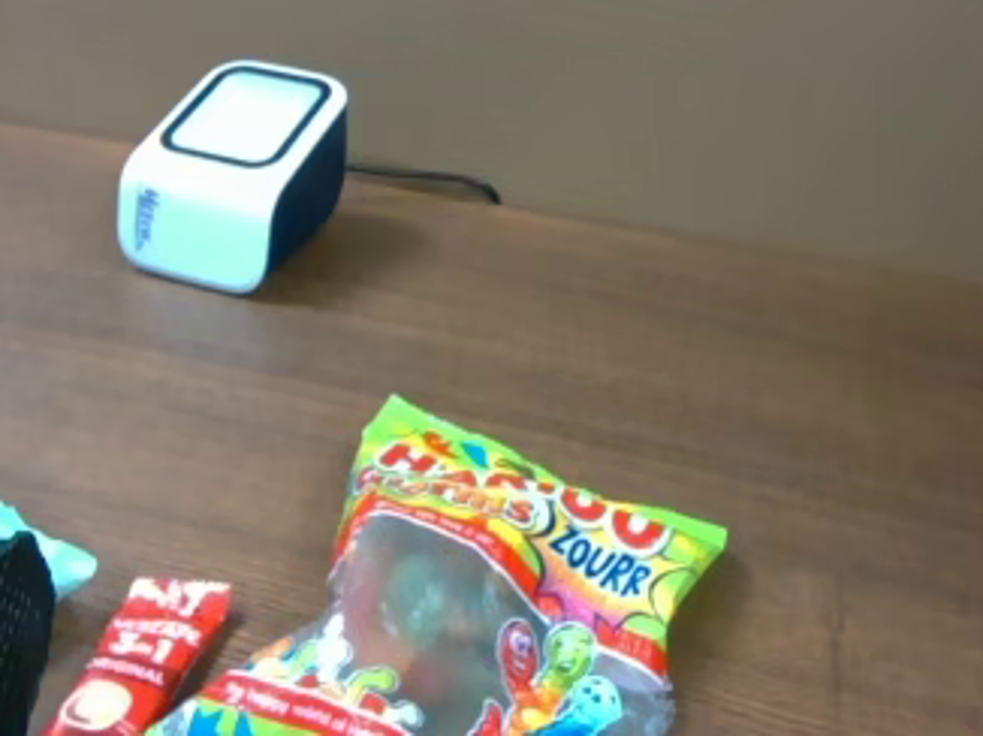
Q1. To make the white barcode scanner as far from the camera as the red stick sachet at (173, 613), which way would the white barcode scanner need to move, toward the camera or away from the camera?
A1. toward the camera

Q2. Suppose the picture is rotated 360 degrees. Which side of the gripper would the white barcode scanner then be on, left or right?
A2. left

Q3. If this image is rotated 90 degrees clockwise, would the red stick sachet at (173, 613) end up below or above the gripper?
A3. above

